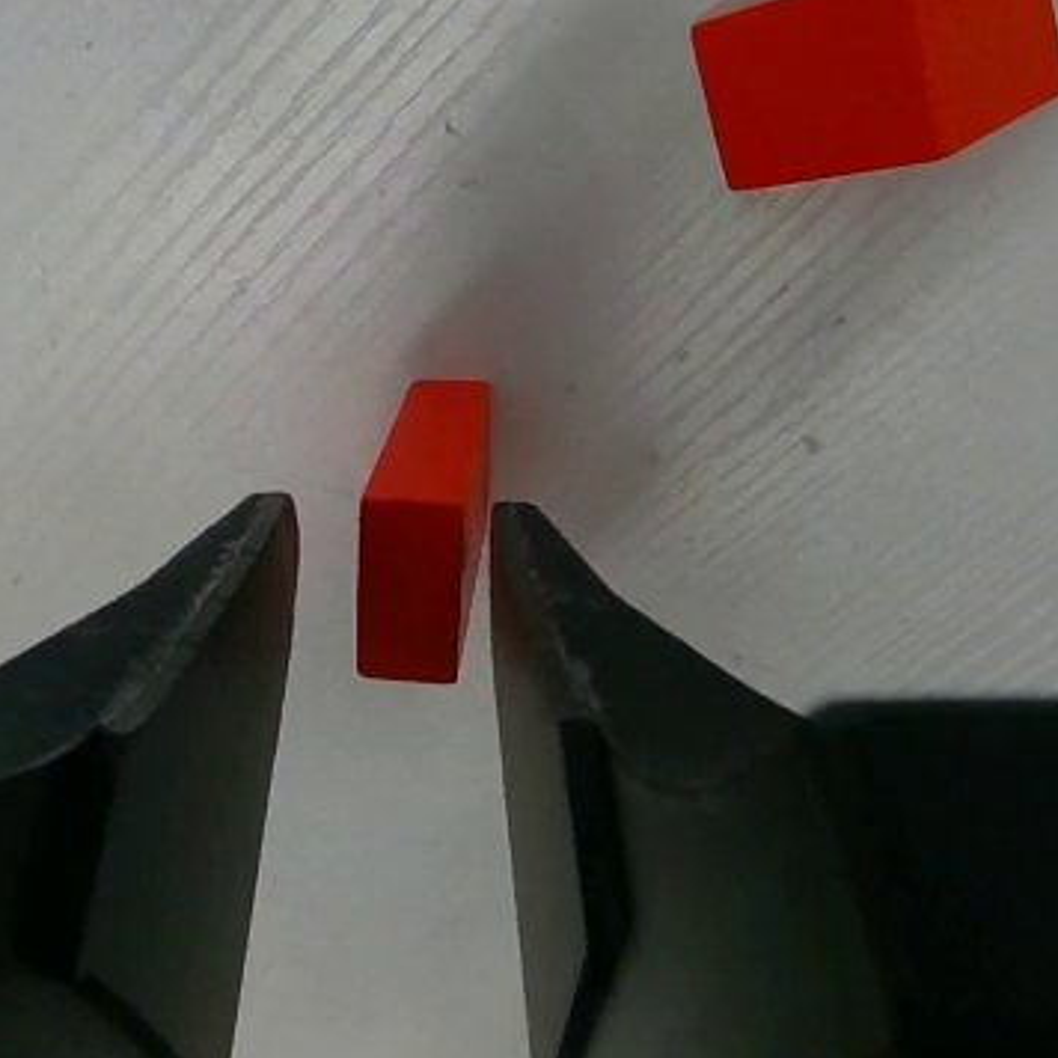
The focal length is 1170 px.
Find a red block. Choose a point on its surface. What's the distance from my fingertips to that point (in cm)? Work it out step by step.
Where the fingertips would meet: at (390, 525), depth ≈ 14.9 cm
Red block: at (893, 63), depth ≈ 14.3 cm
Ahead = object depth - fingertip depth = 14.3 - 14.9 = -0.6 cm
Right of the fingertips ≈ 6.2 cm
Down from the fingertips ≈ -5.8 cm
Total distance = √(ahead² + right² + down²) = √((-0.6)² + 6.2² + (-5.8)²) = 8.5 cm
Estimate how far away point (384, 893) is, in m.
0.216
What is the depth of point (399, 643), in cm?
14.5
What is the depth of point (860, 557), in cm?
18.6
